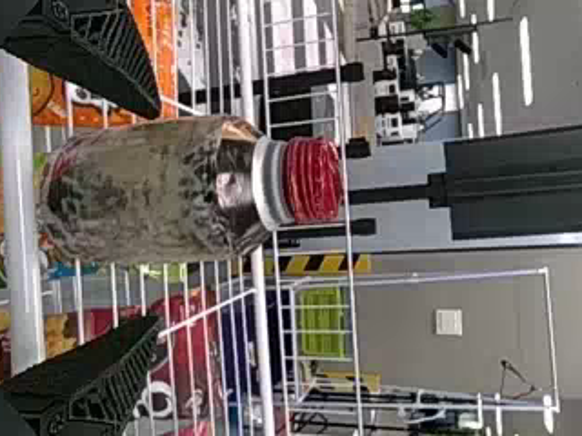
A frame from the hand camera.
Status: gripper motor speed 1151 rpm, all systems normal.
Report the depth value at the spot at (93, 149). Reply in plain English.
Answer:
Estimated at 17.5 centimeters.
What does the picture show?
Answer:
A gripper's black fingers are on either side of a bottle by white wire racks, with colourful packages and a room behind, and the view is turned sideways.
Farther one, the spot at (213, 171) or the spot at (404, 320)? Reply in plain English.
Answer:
The spot at (404, 320) lies farther out.
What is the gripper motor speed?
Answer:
1151 rpm
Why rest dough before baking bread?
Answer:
So it can rise
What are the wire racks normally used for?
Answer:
Holding or displaying goods
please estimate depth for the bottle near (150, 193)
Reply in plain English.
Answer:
16.0 centimeters, roughly.
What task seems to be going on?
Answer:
Picking up or placing an item at a wire rack
